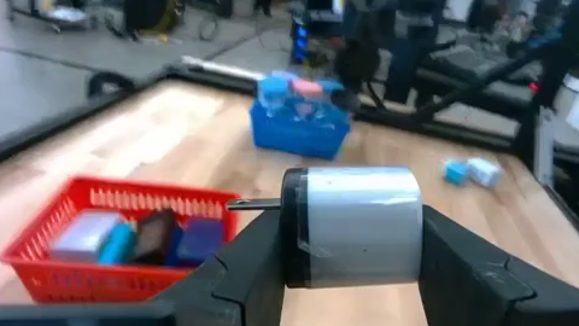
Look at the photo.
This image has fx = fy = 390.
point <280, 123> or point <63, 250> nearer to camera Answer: point <63, 250>
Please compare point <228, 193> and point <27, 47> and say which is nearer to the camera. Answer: point <228, 193>
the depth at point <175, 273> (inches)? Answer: around 10.9 inches
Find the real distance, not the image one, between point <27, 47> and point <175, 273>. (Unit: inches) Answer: around 152.3 inches
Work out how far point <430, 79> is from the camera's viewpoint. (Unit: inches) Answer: around 39.4 inches
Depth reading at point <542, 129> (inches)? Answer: around 26.8 inches
